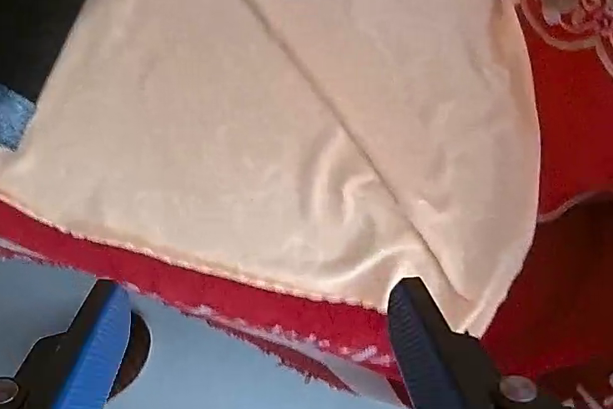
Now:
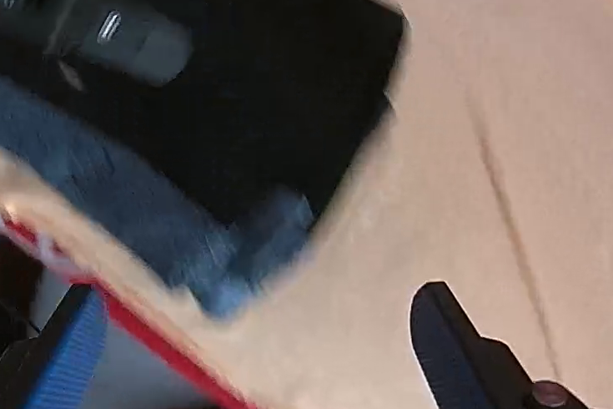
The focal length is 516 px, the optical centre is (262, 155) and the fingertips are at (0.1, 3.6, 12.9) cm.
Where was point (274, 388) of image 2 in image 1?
[79, 207]
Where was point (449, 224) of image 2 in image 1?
[202, 30]
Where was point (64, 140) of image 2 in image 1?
out of view
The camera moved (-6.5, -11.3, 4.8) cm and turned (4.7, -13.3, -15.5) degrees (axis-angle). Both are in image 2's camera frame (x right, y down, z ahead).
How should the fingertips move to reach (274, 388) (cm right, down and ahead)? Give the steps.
In image 1: (79, 207)
Lens distortion: too large to triangulate
Depth by eye ≈ 31.8 cm
Right of the camera ≈ 0.8 cm
Down from the camera ≈ 15.5 cm
Offset = (right, down, depth) - fingertips = (0.8, 15.5, 31.8) - (0.1, 3.6, 12.9) = (0.7, 11.9, 18.9) cm
Between the fingers? no
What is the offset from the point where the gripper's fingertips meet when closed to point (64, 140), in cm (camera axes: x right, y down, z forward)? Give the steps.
In image 1: out of view, so can't triangulate
Depth by eye ≈ 33.3 cm
Right of the camera ≈ -13.5 cm
Down from the camera ≈ -1.0 cm
Offset = (right, down, depth) - fingertips = (-13.5, -1.0, 33.3) - (0.1, 3.6, 12.9) = (-13.6, -4.6, 20.4) cm
Between the fingers? no
